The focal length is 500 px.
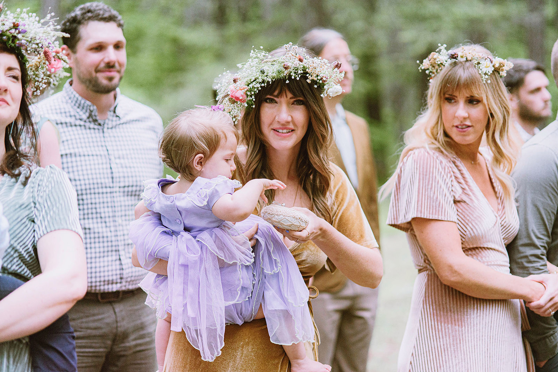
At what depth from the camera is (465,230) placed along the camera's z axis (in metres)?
2.44

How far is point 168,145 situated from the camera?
1.99 m

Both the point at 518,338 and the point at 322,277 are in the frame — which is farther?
the point at 322,277

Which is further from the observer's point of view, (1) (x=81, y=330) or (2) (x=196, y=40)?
(2) (x=196, y=40)

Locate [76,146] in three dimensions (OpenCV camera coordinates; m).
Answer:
(-1.24, -0.24, 3.09)

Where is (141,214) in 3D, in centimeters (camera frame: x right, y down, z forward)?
(-58, 12, 211)

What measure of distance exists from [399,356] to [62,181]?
73.5 inches

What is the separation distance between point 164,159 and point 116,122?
4.66 ft

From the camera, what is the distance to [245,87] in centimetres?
218

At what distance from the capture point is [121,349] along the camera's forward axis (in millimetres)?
3082

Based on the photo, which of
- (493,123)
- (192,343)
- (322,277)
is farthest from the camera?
(322,277)

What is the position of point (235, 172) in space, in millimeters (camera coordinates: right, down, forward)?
(-198, -60, 2318)

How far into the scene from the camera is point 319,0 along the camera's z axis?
482 inches

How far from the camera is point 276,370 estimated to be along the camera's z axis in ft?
6.61

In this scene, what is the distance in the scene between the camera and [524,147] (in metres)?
2.80

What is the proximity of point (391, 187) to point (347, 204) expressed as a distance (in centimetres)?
54

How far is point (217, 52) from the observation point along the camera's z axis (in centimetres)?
1184

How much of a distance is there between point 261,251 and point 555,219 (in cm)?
167

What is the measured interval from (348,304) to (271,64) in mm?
2290

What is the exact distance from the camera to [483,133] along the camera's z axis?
2768 millimetres

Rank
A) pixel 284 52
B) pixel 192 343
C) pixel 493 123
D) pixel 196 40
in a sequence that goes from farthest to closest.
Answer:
pixel 196 40 → pixel 493 123 → pixel 284 52 → pixel 192 343

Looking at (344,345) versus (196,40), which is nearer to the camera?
(344,345)

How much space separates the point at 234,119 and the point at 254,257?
25.0 inches
